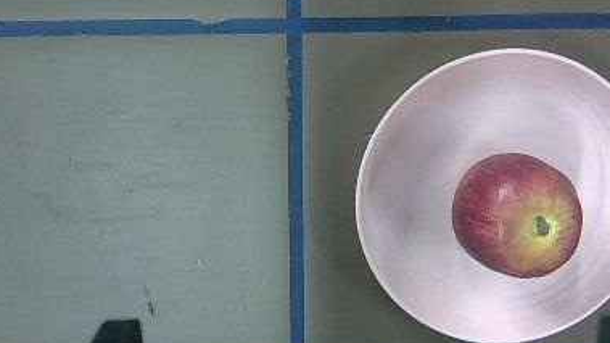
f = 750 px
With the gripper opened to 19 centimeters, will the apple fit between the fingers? Yes
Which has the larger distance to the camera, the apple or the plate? The plate
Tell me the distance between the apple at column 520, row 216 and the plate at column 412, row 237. 9.0 centimeters
